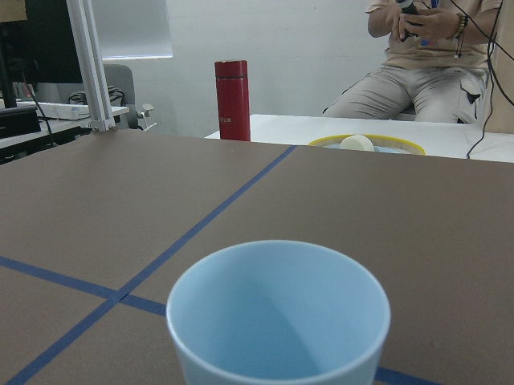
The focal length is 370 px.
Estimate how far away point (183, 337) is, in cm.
13.5
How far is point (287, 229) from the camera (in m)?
0.355
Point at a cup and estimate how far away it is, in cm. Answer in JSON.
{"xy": [263, 312], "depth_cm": 17.5}
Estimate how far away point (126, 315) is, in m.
0.254
